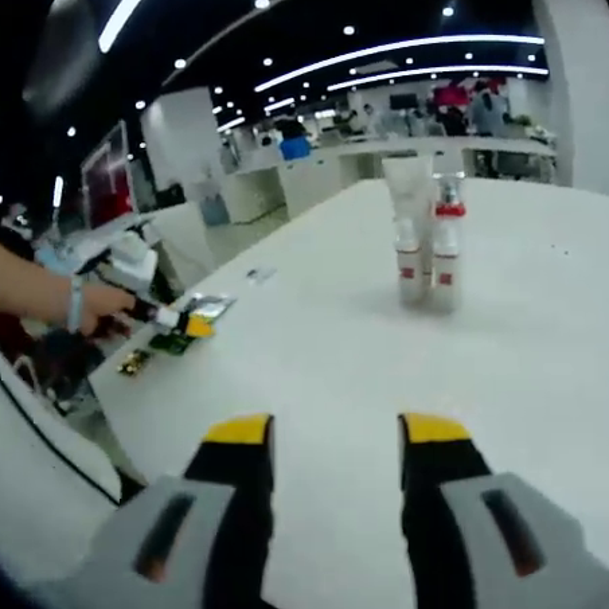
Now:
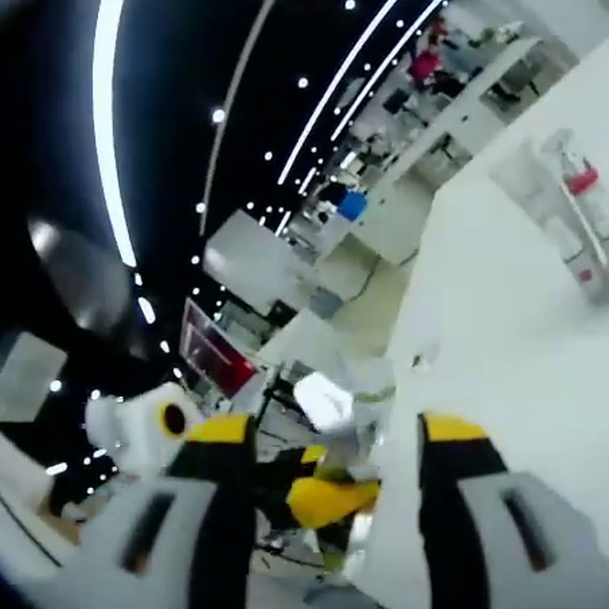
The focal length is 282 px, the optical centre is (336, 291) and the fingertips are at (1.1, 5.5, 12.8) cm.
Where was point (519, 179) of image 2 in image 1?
[402, 182]
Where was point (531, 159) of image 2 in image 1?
[421, 173]
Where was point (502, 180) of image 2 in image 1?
[389, 177]
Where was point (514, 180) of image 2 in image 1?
[398, 180]
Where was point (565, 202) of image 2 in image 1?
[426, 217]
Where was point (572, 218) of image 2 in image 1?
[421, 228]
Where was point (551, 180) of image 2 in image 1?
[423, 193]
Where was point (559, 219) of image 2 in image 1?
[411, 222]
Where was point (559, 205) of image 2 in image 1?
[419, 214]
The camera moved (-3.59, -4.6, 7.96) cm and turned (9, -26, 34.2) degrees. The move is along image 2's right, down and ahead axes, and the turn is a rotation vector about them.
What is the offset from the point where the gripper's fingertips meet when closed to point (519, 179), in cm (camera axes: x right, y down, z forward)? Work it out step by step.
In image 1: (402, 182)
Lens distortion: too large to triangulate
Depth ≈ 19.7 cm
Right of the camera ≈ 16.2 cm
Down from the camera ≈ -10.0 cm
From the fingertips = (right, down, depth) − fingertips = (16.2, -10.0, 19.7) − (1.1, 5.5, 12.8) = (15.1, -15.5, 6.9) cm
Between the fingers? no
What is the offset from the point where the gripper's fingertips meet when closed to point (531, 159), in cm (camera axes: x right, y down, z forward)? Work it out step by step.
In image 1: (421, 173)
Lens distortion: too large to triangulate
Depth ≈ 18.2 cm
Right of the camera ≈ 17.0 cm
Down from the camera ≈ -11.6 cm
From the fingertips = (right, down, depth) − fingertips = (17.0, -11.6, 18.2) − (1.1, 5.5, 12.8) = (15.9, -17.1, 5.4) cm
Between the fingers? no
